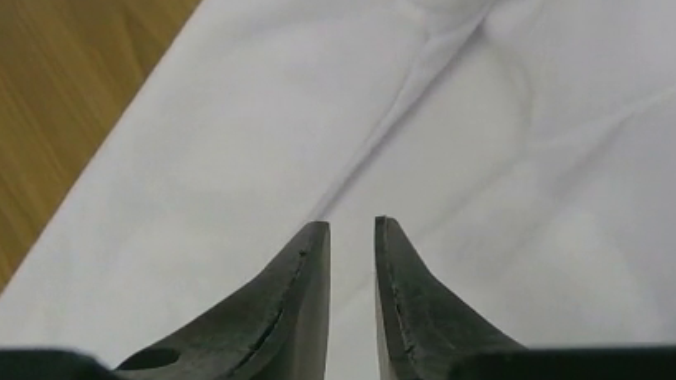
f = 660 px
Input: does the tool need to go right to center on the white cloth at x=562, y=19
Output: yes
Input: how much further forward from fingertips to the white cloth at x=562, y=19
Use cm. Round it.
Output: 10 cm
